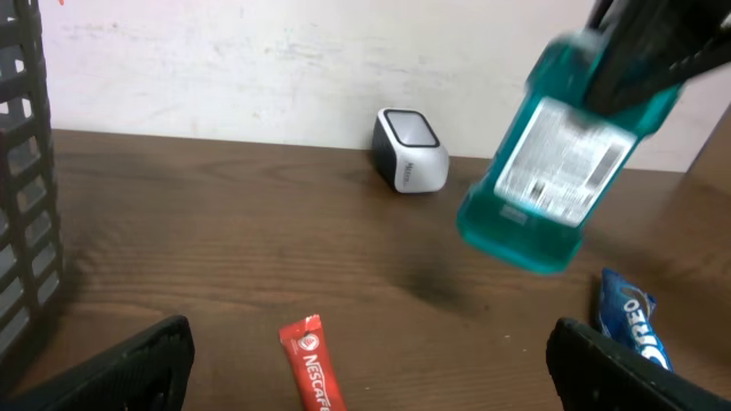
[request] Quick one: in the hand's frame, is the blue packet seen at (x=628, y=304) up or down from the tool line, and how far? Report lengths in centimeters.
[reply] down: 15.2
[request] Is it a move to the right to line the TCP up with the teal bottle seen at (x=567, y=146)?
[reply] yep
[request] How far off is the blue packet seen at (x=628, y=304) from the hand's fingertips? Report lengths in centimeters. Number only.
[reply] 33.7
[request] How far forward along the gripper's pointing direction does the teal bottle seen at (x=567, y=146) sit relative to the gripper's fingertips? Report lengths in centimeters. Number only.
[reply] 12.3
